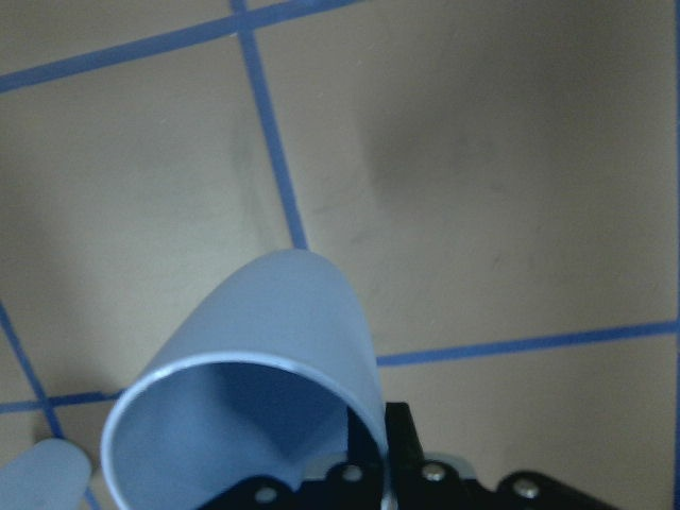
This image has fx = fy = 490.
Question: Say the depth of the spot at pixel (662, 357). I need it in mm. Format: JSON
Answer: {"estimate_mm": 328}

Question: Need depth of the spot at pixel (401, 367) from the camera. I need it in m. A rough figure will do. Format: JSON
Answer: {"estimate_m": 0.35}

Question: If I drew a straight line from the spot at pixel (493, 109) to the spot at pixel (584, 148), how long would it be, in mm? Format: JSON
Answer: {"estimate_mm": 58}

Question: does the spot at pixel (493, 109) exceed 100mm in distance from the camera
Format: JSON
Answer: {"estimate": true}

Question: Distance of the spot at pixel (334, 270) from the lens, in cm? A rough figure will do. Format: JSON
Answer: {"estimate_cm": 21}

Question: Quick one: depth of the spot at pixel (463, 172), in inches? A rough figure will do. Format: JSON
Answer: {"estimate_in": 12}

